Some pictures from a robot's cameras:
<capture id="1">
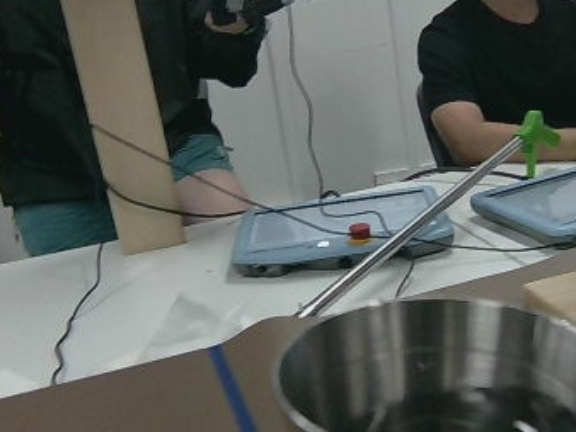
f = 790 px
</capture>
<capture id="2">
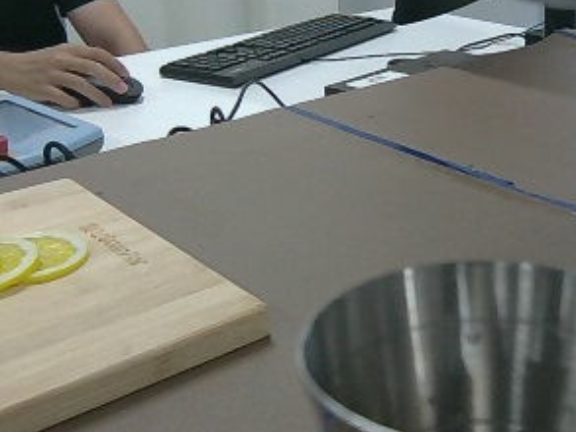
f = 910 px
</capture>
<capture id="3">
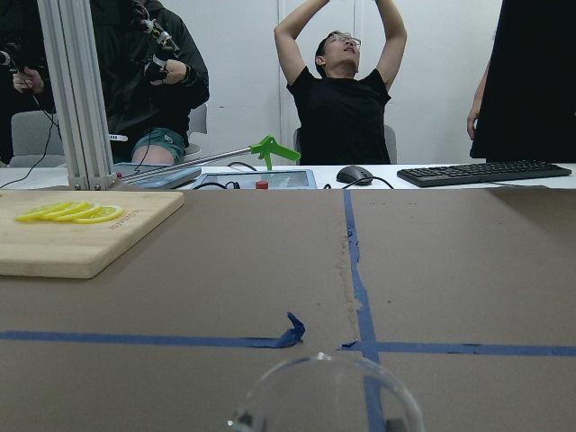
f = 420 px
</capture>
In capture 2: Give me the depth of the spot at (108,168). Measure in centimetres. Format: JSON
{"answer_cm": 70.4}

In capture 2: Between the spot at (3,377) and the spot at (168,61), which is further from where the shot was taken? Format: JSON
{"answer": "spot at (168,61)"}

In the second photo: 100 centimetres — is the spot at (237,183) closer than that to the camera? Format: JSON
{"answer": true}

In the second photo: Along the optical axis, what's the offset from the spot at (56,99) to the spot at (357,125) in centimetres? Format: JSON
{"answer_cm": -44.7}

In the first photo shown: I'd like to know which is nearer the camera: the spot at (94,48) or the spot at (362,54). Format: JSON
{"answer": "spot at (94,48)"}

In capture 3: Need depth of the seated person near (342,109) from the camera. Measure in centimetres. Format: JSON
{"answer_cm": 146.7}

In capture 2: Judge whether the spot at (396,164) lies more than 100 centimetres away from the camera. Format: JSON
{"answer": false}

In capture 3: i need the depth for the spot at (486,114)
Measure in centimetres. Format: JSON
{"answer_cm": 65.8}

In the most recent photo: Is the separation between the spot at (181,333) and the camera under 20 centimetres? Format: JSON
{"answer": false}

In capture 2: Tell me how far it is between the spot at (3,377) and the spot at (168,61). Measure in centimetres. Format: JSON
{"answer_cm": 108.0}

